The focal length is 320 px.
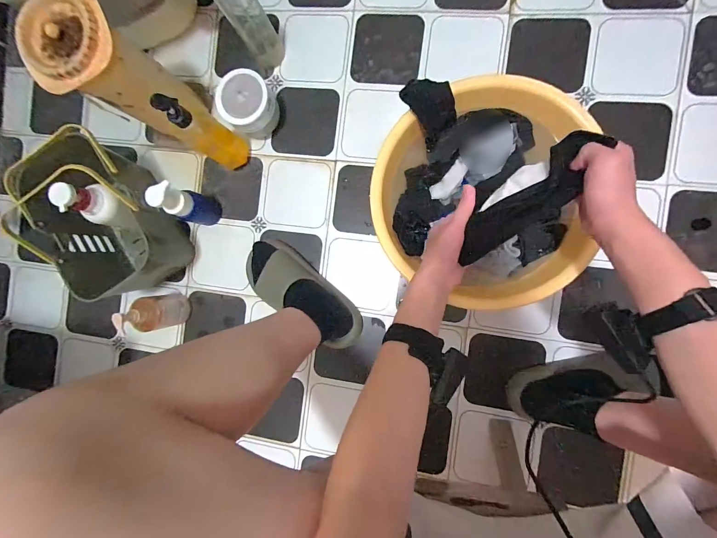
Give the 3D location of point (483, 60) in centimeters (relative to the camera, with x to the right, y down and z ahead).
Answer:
(23.7, -39.5, 60.6)

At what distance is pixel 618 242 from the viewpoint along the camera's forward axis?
322 mm

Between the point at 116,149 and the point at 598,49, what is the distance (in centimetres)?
94.9

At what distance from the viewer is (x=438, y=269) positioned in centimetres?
39.6

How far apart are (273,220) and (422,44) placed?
1.493 ft

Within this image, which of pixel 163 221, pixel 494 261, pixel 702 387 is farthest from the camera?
pixel 163 221

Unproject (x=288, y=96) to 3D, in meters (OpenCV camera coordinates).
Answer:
(-0.144, -0.353, 0.653)

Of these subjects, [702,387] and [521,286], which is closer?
[702,387]

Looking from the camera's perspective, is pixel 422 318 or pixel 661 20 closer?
pixel 422 318

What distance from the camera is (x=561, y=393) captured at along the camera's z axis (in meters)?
0.52

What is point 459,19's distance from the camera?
613 mm

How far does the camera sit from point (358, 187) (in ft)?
2.17

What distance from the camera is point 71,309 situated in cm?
73.1

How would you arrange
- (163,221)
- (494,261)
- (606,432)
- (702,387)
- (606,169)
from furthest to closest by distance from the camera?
(163,221) > (494,261) > (606,432) > (606,169) > (702,387)

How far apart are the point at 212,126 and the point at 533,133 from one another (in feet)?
1.81

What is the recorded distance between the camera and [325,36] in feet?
2.15

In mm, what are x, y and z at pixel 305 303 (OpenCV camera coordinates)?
(-97, 64, 588)

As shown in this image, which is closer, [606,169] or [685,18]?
[606,169]

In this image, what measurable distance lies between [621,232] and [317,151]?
21.77 inches

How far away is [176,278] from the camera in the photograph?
27.71 inches

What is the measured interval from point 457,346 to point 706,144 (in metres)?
0.55

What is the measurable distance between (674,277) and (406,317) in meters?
0.25

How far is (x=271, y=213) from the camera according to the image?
0.68 metres
